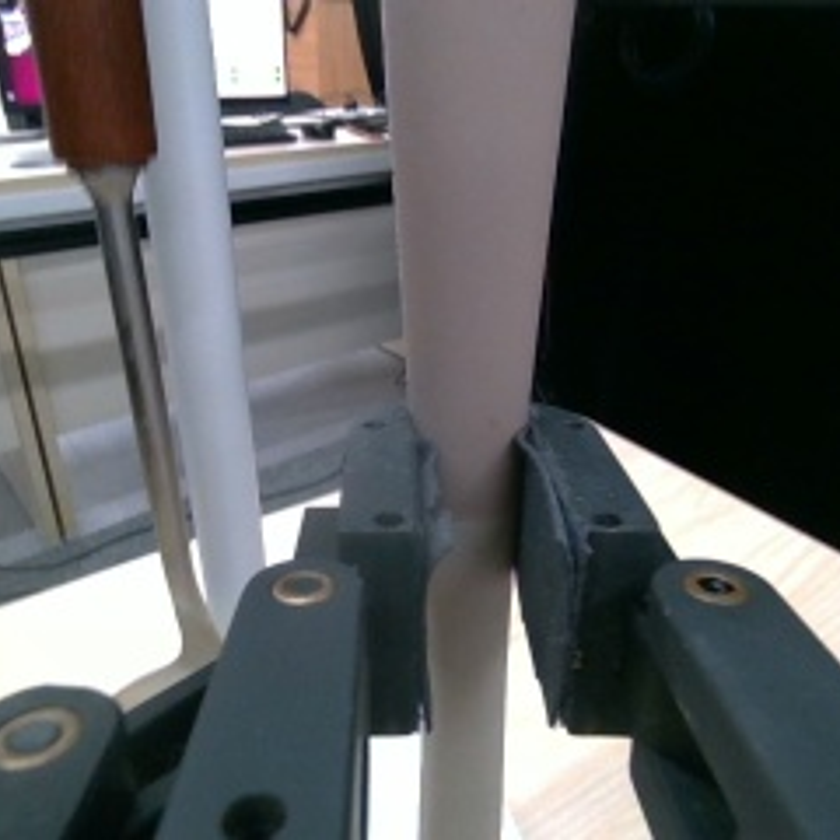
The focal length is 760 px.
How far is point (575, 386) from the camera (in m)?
1.616
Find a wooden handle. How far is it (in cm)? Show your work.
Location: (113, 92)
Edge pixels: (44, 87), (145, 75)
Span in the image = √((145 − 44)² + (87 − 75)²) = 102 px
Physical span ≈ 1.5 cm
Distance = focal length × physical span ÷ span in the image = 760 × 1.5 ÷ 102 = 11.2 cm
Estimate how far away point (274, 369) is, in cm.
176.5
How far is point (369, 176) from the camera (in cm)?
129.8
